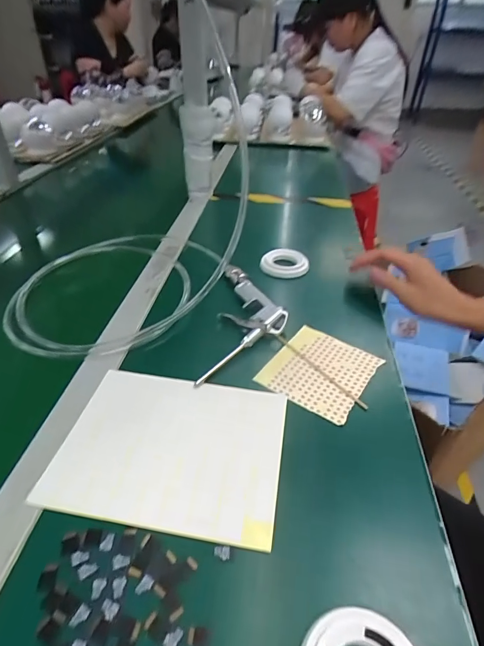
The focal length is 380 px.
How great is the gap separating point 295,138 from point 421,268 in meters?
0.895

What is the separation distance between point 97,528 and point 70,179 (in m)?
1.187

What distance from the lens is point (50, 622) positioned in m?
0.235

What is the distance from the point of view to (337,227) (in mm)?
824

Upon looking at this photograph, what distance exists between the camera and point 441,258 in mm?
1048

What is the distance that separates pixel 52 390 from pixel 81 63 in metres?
2.187

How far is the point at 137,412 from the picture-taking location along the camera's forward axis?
38.1 centimetres

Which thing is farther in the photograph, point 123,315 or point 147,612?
point 123,315

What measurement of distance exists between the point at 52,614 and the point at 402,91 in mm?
2013

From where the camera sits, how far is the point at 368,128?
5.822 ft

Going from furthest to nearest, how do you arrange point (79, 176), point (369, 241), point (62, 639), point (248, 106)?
point (369, 241) > point (248, 106) > point (79, 176) > point (62, 639)

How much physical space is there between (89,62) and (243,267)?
202.5cm

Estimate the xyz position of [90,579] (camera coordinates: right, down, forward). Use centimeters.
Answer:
(-10.0, 17.0, 25.2)

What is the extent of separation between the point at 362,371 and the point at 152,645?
0.298m

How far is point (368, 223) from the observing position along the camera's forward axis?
2.122 metres

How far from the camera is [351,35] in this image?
1551 mm

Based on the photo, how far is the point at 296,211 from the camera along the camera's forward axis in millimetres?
793

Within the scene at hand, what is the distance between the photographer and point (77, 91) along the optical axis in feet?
5.188

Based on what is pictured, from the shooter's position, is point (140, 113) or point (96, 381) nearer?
point (96, 381)

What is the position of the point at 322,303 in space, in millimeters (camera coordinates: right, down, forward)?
(188, -45, 888)

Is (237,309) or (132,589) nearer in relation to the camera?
(132,589)

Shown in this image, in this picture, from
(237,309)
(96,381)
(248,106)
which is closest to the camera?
(96,381)

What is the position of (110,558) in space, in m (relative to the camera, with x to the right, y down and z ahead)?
(-0.090, 0.162, 0.263)
